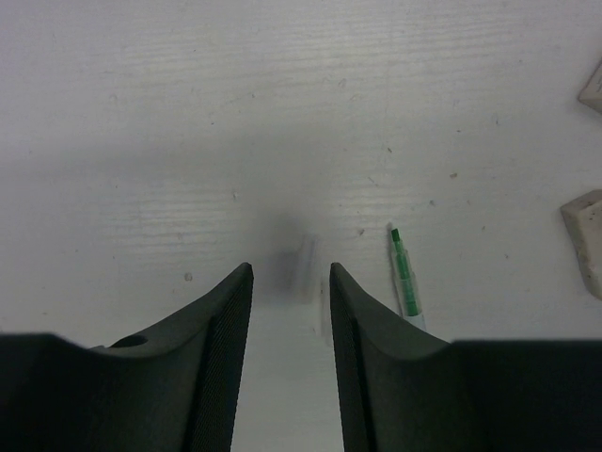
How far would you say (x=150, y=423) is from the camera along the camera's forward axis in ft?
0.188

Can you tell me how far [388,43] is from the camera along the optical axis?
0.152 meters

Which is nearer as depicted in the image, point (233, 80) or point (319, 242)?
point (233, 80)

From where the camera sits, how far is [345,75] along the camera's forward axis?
15.5cm

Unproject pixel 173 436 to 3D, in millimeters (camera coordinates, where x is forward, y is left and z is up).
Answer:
(66, 24, -38)

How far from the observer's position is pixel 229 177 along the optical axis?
0.164m

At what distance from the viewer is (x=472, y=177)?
0.170m

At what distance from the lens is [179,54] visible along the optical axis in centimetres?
14.9

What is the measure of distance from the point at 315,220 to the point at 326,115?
48 mm

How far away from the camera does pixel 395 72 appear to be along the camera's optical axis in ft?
0.511

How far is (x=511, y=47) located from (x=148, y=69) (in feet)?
0.504

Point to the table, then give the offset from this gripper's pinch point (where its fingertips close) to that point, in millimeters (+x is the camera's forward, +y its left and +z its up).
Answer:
(141, 113), offset (7, 62, 73)

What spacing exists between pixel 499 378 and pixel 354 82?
0.145 metres

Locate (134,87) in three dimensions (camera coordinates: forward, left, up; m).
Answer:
(0.152, 0.072, 0.059)

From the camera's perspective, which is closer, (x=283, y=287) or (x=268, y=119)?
(x=268, y=119)

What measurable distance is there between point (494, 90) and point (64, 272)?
21.4 centimetres

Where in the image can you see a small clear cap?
[303,266]

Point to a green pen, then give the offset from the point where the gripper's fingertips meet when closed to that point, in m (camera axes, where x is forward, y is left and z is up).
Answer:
(404, 273), offset (0.032, -0.056, 0.002)

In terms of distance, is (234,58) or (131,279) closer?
(234,58)

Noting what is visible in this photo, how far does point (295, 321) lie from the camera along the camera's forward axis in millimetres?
186
